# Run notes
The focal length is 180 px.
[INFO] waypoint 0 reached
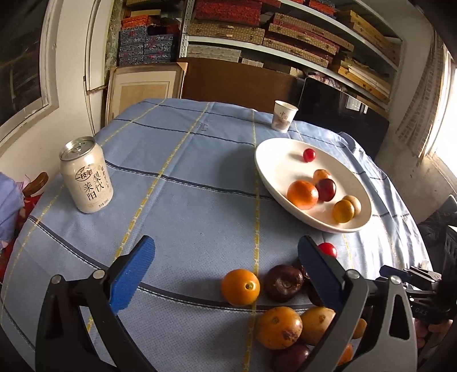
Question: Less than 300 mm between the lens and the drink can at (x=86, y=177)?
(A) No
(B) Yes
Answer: (B) Yes

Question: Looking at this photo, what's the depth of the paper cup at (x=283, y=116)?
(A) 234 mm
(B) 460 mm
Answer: (B) 460 mm

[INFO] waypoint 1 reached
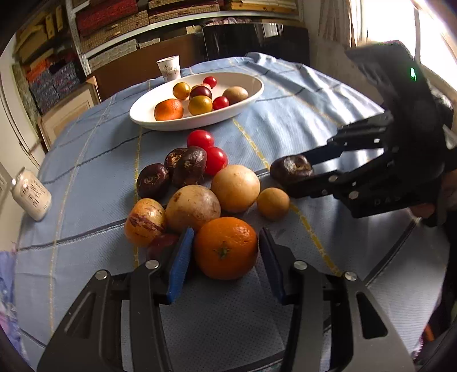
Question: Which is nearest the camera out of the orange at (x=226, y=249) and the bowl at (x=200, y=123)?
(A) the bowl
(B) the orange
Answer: (B) the orange

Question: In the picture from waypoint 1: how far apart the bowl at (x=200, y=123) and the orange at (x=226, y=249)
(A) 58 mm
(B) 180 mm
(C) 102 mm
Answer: (B) 180 mm

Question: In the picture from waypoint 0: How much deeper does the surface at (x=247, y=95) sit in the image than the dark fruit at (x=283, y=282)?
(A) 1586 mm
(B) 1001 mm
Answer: (B) 1001 mm

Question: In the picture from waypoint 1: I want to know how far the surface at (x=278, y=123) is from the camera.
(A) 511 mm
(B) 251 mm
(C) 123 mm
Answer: (B) 251 mm

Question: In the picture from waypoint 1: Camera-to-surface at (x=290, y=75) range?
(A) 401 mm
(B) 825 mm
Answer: (A) 401 mm

